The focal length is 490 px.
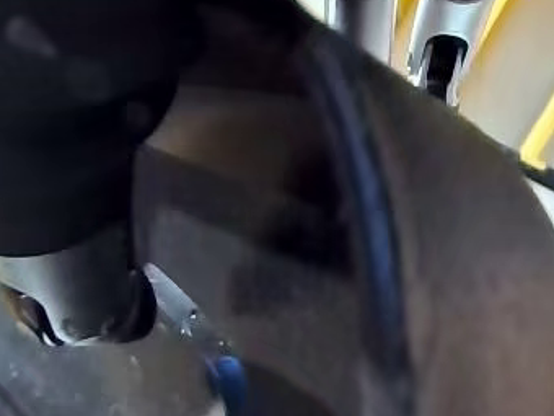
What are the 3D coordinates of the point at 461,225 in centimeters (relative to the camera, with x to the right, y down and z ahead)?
(2.2, 0.2, 5.9)

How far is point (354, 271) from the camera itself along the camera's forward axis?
2.42 inches

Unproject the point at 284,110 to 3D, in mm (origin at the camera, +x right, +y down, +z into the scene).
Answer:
(1, -13, 65)

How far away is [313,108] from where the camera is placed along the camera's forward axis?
0.061 metres

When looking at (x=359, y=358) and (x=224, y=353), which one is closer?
(x=359, y=358)

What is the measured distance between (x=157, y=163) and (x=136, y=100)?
0.024 m

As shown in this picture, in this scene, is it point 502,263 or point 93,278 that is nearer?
point 502,263

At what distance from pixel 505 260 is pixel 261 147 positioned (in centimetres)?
3.5

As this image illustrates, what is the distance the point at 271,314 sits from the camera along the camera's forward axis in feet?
0.283

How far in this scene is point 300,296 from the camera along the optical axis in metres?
0.079

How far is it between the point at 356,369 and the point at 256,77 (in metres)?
0.042

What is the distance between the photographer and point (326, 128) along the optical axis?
2.37 inches

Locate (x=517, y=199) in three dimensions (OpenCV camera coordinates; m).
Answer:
(0.034, -0.001, 0.070)

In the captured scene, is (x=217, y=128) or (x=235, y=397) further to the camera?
(x=235, y=397)

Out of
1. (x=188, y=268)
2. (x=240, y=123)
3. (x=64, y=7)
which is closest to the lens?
(x=64, y=7)

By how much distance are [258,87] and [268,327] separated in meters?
0.043

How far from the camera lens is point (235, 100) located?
0.070 metres

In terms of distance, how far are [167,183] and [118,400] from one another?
0.089m

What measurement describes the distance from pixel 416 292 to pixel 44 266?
0.056 meters

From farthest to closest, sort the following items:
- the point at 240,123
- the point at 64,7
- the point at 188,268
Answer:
the point at 188,268
the point at 240,123
the point at 64,7

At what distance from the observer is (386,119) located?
58 millimetres

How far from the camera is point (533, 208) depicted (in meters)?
0.073

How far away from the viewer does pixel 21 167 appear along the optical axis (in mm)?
61
